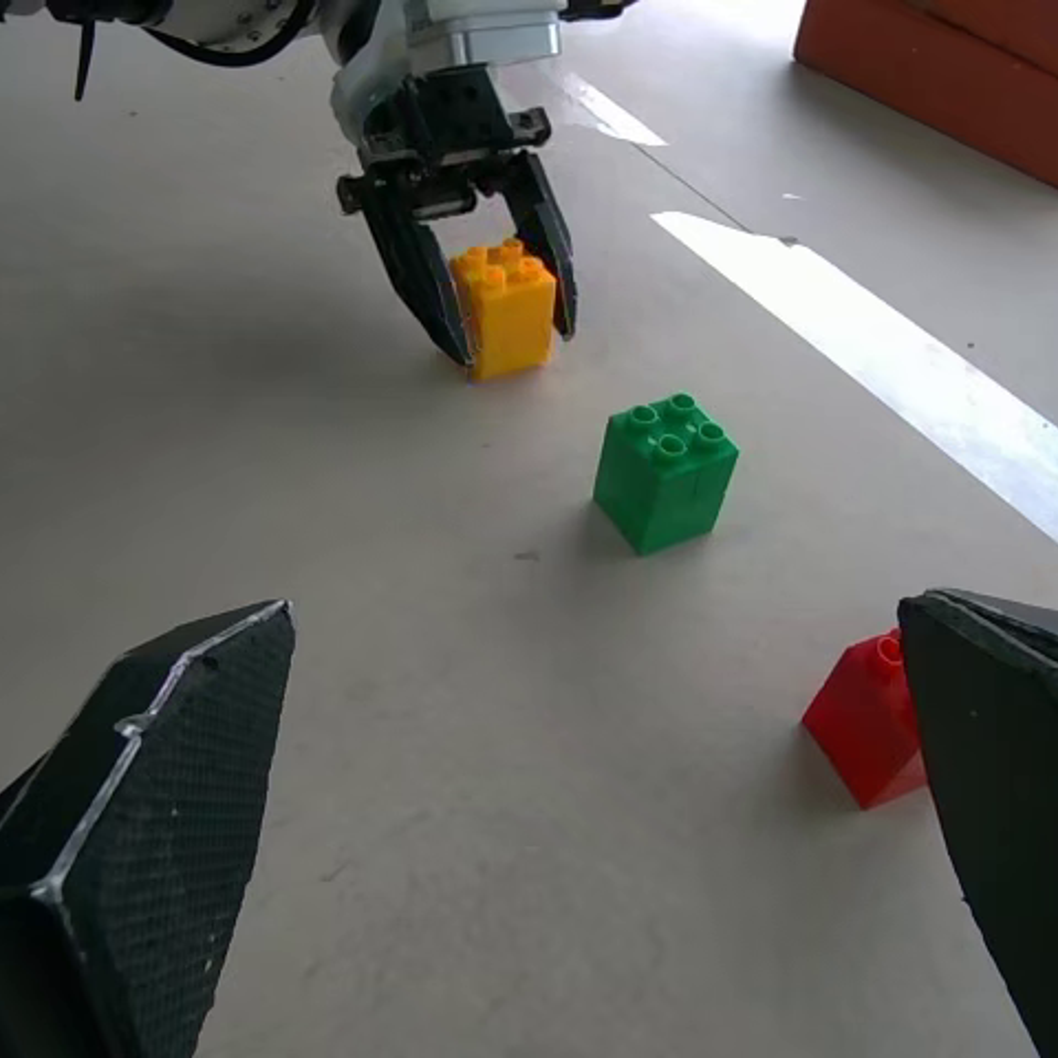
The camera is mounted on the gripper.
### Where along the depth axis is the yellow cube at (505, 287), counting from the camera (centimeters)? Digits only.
31.6

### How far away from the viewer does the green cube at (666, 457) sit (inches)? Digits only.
10.3

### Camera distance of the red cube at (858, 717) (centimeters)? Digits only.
22.6

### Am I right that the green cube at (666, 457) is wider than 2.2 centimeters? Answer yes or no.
Yes

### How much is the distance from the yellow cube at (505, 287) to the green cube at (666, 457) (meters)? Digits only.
0.099

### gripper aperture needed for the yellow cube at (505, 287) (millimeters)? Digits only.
33

